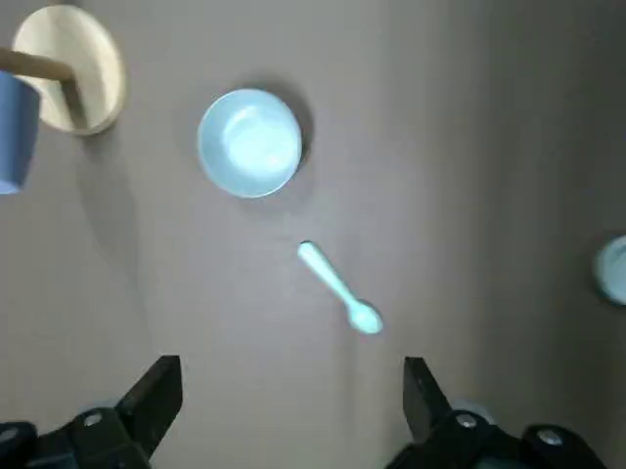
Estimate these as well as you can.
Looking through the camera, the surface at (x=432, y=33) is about 41.5cm away.
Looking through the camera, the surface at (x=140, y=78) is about 47.8cm away.
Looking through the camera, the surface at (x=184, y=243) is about 53.1cm away.
